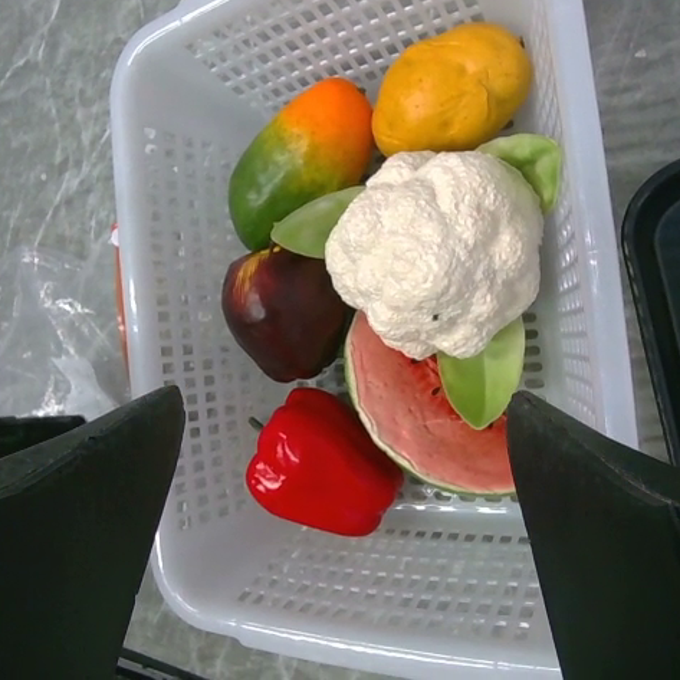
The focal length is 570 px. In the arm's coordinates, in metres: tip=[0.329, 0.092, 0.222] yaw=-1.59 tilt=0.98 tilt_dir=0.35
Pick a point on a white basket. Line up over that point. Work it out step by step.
White basket: at (433, 597)
Going straight down, the gripper lands at: (508, 369)
Offset right in the picture ≈ -0.031 m
Offset up in the picture ≈ -0.116 m
Picture right, in the arm's axes = (cos(yaw), sin(yaw)) = (cos(-1.59), sin(-1.59)) = (-0.019, -1.000)
Picture up, in the arm's axes = (-sin(yaw), cos(yaw)) = (1.000, -0.019)
Move = offset right × picture right + offset up × picture up = -0.031 × (-0.019, -1.000) + (-0.116) × (1.000, -0.019) = (-0.115, 0.033) m
Goal = tip + move = (0.329, 0.092) + (-0.115, 0.033) = (0.214, 0.125) m
Length of the move = √((-0.115)² + 0.033²) = 0.120 m
Lined up already (within 0.02 m)? 0.120 ≥ 0.02, so no
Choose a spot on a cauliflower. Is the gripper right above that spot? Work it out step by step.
Cauliflower: at (430, 252)
Going straight down, the gripper lands at: (508, 369)
Offset right in the picture ≈ -0.022 m
Offset up in the picture ≈ 0.057 m
Picture right, in the arm's axes = (cos(yaw), sin(yaw)) = (cos(-1.59), sin(-1.59)) = (-0.019, -1.000)
Picture up, in the arm's axes = (-sin(yaw), cos(yaw)) = (1.000, -0.019)
Move = offset right × picture right + offset up × picture up = -0.022 × (-0.019, -1.000) + 0.057 × (1.000, -0.019) = (0.057, 0.021) m
Goal = tip + move = (0.329, 0.092) + (0.057, 0.021) = (0.386, 0.113) m
Length of the move = √(0.057² + 0.021²) = 0.061 m
Lined up (within 0.02 m)? 0.061 ≥ 0.02, so no
